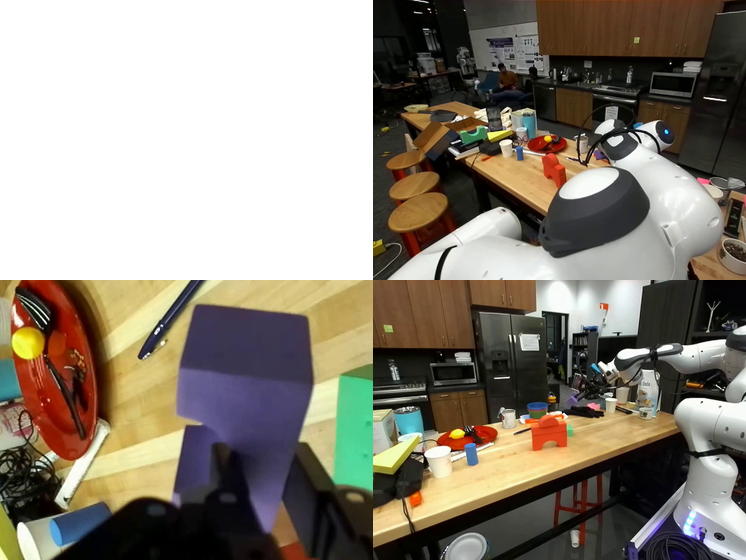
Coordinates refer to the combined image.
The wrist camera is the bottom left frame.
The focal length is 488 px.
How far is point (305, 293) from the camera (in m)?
0.338
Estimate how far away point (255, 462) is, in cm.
16.0
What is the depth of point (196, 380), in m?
0.149
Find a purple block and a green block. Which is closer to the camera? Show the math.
Purple block: pixel (248, 395), depth ≈ 14.7 cm
Green block: pixel (365, 439), depth ≈ 28.6 cm
Comparison: 14.7 < 28.6
Answer: purple block
